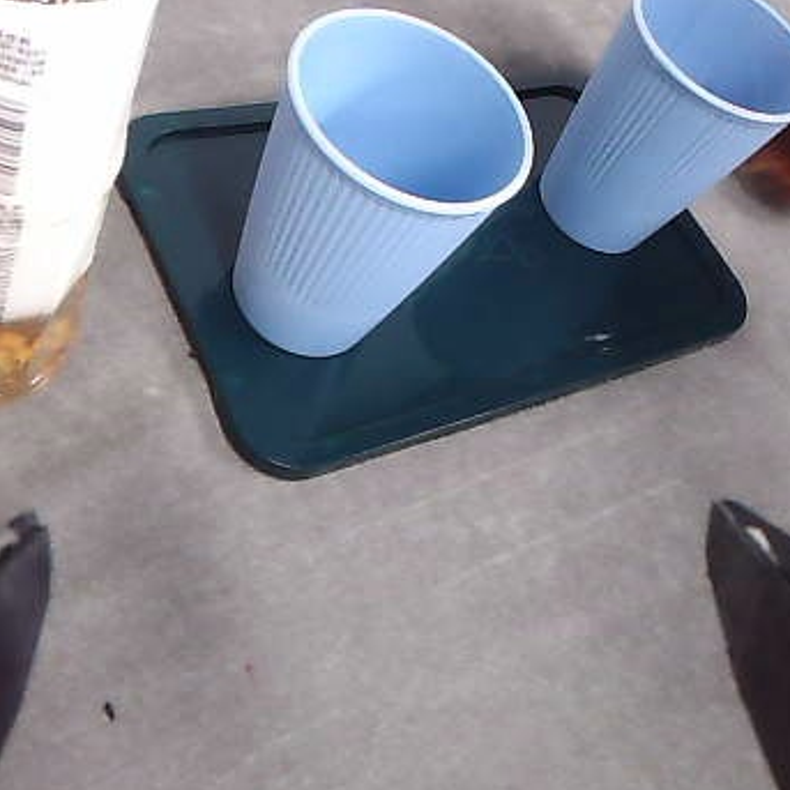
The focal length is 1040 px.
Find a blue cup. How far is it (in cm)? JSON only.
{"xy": [627, 141], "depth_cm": 42.2}
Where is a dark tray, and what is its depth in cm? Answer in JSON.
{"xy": [530, 318], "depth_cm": 43.9}
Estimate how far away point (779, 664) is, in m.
0.10
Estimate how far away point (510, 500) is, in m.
0.39
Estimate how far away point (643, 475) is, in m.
0.42
